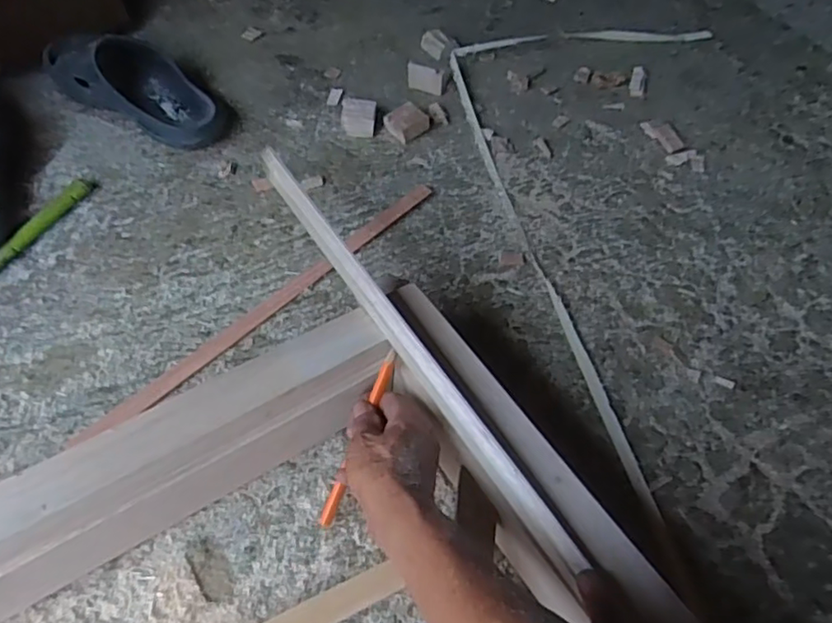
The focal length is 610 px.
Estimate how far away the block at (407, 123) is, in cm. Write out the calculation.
Endpoints: (390, 134), (425, 111)
Real size ≈ 5.7 cm
Size in the image = √((425 − 390)² + (134 − 111)²) = 42 px
Distance = focal length × real size ÷ size in the image = 610 × 5.7 ÷ 42 = 82.8 cm
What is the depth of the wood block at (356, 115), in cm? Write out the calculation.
Endpoints: (358, 98), (358, 138)
Real size ≈ 5.5 cm
Size in the image = 138 − 98 = 40 px
Distance = focal length × real size ÷ size in the image = 610 × 5.5 ÷ 40 = 83.9 cm
